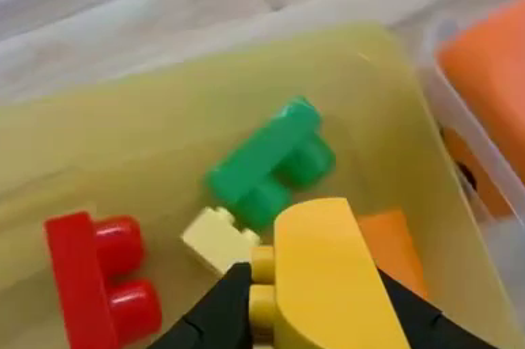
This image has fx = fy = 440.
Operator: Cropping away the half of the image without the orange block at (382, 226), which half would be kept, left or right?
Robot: right
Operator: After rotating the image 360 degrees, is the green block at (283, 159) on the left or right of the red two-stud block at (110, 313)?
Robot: right
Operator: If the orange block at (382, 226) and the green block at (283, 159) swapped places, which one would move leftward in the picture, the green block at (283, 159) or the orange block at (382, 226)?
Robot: the orange block
